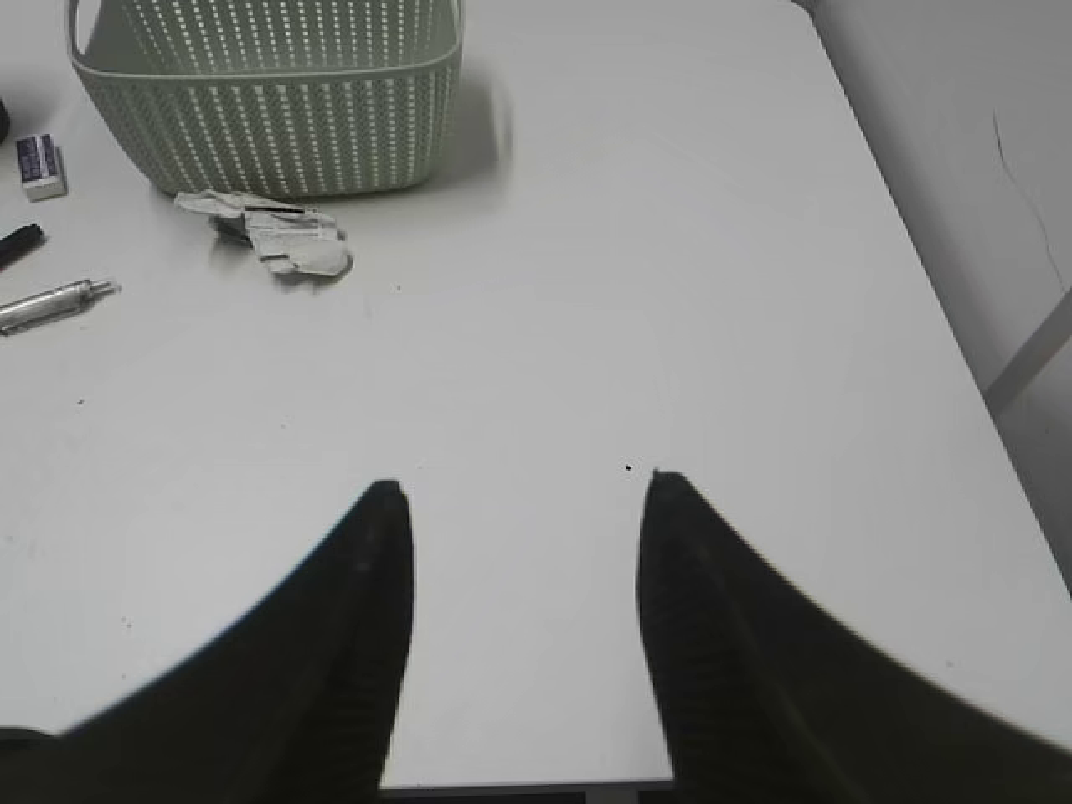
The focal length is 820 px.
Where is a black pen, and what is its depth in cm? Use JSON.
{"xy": [27, 238], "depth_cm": 44.8}
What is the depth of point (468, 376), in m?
0.416
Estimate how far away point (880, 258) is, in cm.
48.8
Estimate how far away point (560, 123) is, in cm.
55.1
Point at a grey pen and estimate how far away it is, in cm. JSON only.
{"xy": [69, 300], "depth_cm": 42.4}
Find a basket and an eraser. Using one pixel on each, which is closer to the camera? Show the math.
Basket: pixel (277, 99), depth ~ 42.2 cm
Eraser: pixel (39, 158), depth ~ 48.2 cm
Compare the depths: 42.2 < 48.2
Closer: basket
